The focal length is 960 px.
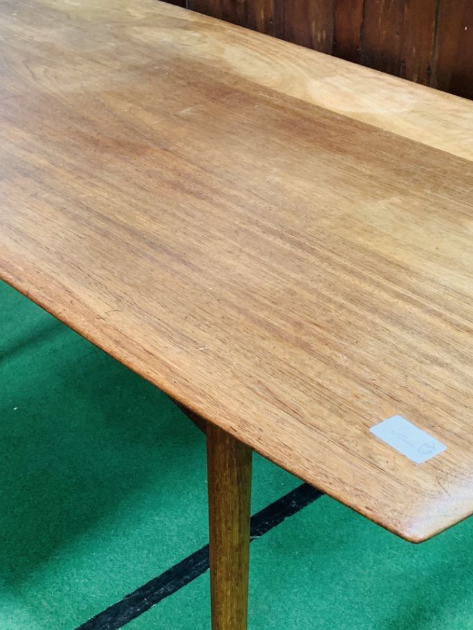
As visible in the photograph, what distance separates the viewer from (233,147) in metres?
1.38

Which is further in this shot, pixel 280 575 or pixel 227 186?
pixel 280 575

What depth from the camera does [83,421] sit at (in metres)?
2.02

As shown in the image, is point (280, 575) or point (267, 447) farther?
point (280, 575)

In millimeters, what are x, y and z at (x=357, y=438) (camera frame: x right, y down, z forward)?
(106, 108, 833)

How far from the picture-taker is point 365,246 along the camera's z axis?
1.13 metres

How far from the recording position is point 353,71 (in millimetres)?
1647

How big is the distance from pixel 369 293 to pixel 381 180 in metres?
0.29

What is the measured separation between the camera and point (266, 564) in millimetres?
1679

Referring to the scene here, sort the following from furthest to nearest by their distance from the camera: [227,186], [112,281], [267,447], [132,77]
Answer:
[132,77] > [227,186] > [112,281] > [267,447]

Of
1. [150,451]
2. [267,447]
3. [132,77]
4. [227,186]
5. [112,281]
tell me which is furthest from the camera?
[150,451]

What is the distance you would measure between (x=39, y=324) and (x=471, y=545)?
1.16m

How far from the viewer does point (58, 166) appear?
134cm

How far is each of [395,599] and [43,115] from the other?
97cm

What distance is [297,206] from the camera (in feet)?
4.00

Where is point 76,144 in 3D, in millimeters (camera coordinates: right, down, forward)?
(-232, -247, 1403)

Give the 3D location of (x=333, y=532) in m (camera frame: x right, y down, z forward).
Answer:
(0.18, 0.40, 1.74)

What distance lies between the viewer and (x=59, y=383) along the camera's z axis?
2.14 meters

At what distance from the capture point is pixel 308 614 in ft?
5.17

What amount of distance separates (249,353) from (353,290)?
0.54 feet

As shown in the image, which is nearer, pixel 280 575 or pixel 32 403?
pixel 280 575

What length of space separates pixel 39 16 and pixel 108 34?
203 mm

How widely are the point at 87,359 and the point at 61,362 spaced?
58 mm
